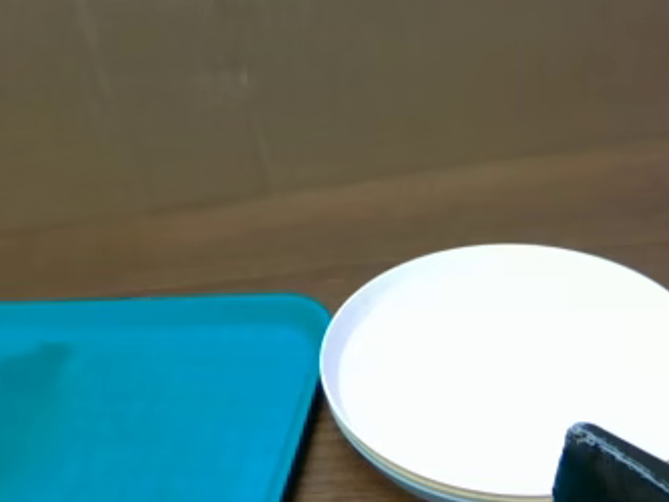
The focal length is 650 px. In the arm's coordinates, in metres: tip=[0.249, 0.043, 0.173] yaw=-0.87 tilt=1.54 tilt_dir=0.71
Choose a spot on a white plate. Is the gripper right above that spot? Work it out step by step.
White plate: at (503, 342)
Going straight down, the gripper lands: below the picture
Error right in the picture ≈ 0.100 m
Error up in the picture ≈ 0.221 m
Picture right, in the arm's axes = (cos(yaw), sin(yaw)) = (cos(-0.87), sin(-0.87)) = (0.645, -0.764)
Picture up, in the arm's axes = (-sin(yaw), cos(yaw)) = (0.764, 0.645)
Move = error right * picture right + error up * picture up = 0.100 * (0.645, -0.764) + 0.221 * (0.764, 0.645) = (0.233, 0.066) m
Goal = tip + move = (0.249, 0.043) + (0.233, 0.066) = (0.482, 0.109) m
Distance to move = sqrt(0.233^2 + 0.066^2) = 0.242 m
Lined up (within 0.02 m)? 0.242 >= 0.02, so no
